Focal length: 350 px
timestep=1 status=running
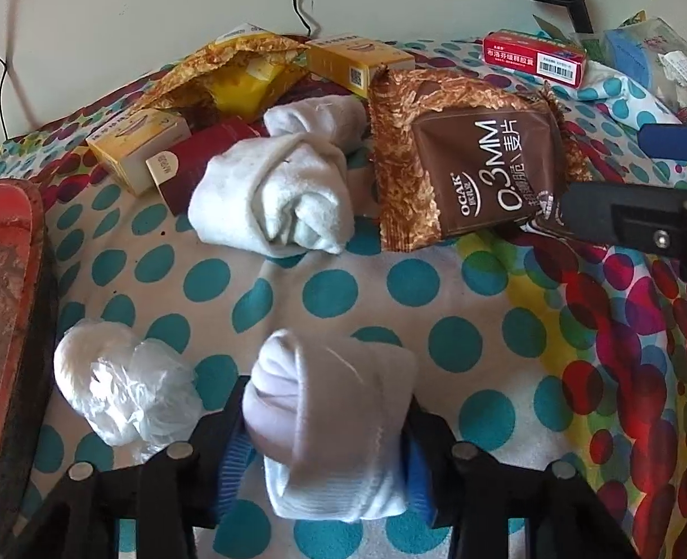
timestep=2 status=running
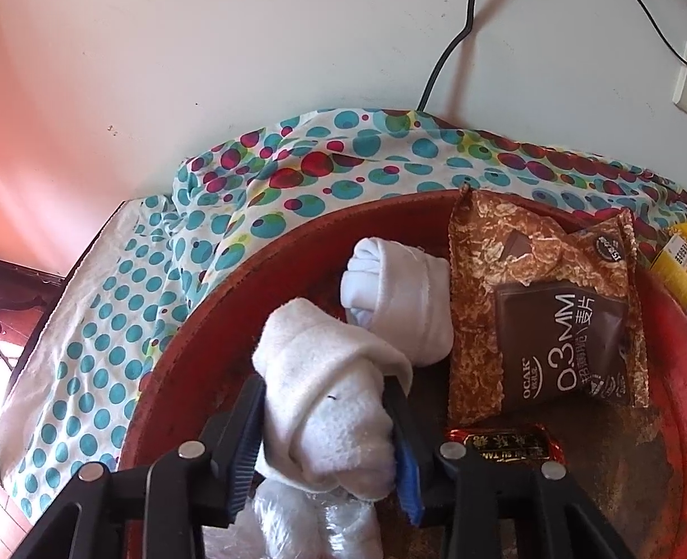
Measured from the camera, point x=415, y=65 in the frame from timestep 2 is 0.294 m away.
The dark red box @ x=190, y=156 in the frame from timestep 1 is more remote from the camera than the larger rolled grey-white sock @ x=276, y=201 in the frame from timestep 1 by 0.042 m.
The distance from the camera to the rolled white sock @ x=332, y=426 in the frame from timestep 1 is 0.081 m.
